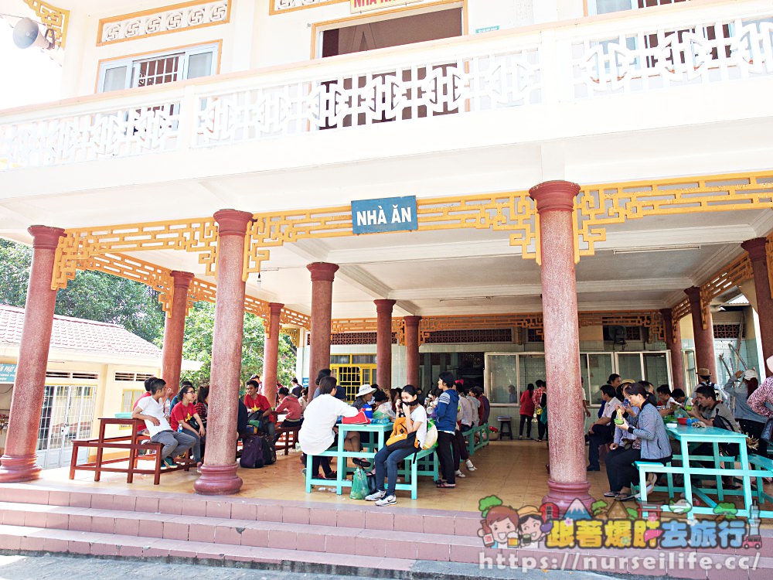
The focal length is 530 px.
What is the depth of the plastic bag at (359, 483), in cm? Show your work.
Edges: (360, 468), (354, 499)
Actual size ~ 32.1 cm
Apparent size = sqrt((360 - 354)**2 + (499 - 468)**2) = 32 px
Distance = focal length * actual size / apparent size = 530 * 32.1 / 32 = 531.7 cm
